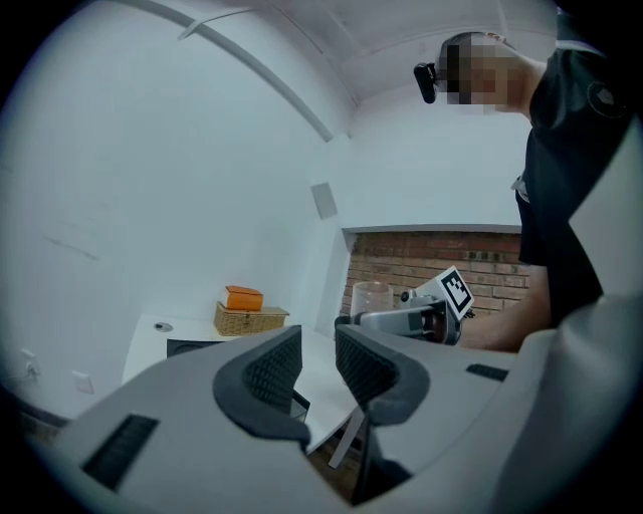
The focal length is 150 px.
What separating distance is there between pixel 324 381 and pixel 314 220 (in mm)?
858

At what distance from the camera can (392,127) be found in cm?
89.6

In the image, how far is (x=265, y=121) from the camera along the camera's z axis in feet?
2.090

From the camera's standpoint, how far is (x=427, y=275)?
696 mm

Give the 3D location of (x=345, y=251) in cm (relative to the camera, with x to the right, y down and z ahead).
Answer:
(15.3, -3.1, 98.6)

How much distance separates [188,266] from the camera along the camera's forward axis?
47.3 cm

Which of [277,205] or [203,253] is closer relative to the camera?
[203,253]

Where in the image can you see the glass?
(370, 298)

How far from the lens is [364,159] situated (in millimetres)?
978

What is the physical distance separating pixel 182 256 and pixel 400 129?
1.513m

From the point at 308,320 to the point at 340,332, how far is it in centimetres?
80.9

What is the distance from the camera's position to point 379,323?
143 mm

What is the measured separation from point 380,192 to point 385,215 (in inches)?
6.56

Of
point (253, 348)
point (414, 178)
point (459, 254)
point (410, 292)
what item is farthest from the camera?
point (414, 178)

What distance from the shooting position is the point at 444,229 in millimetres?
627

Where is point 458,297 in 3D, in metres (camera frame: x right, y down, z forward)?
(0.187, 0.057, 0.162)

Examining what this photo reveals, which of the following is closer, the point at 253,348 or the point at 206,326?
the point at 253,348

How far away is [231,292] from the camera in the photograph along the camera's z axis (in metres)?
0.512
